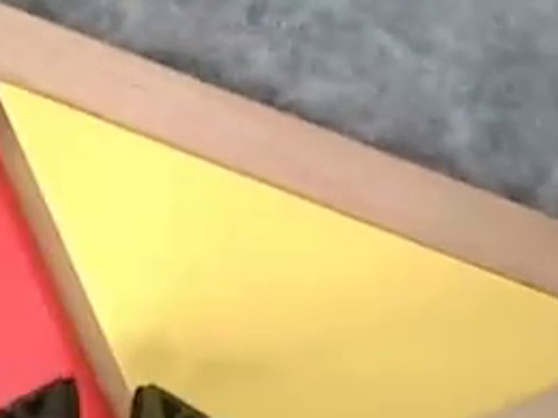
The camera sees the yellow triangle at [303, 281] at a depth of 13.8 cm.
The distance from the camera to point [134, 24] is 14.2 cm.
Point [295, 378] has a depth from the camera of 13.7 cm.
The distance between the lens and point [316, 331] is 13.8 cm.
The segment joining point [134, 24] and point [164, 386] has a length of 5.3 cm.
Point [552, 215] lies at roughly 15.1 cm from the camera.
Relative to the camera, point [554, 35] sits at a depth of 15.0 cm.
